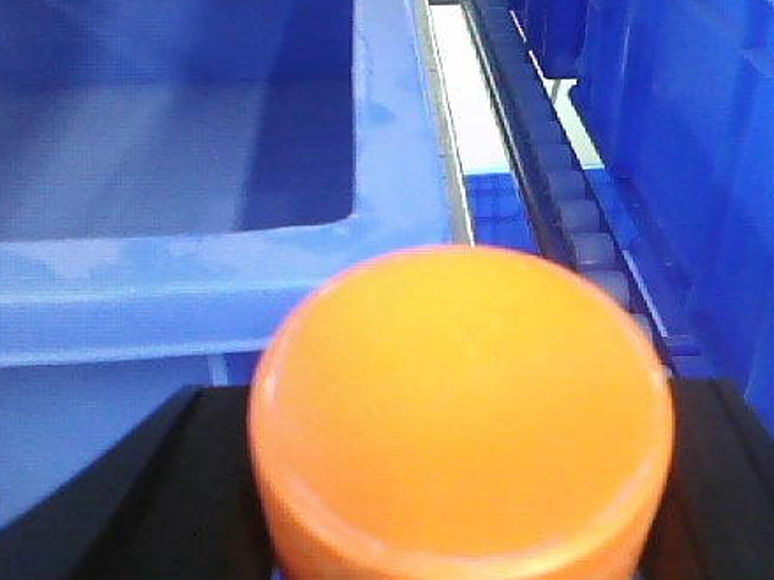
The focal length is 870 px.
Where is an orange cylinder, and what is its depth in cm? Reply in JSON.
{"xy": [462, 399], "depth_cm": 9.1}
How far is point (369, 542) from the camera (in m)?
0.078
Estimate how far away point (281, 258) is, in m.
0.148
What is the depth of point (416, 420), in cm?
8.9
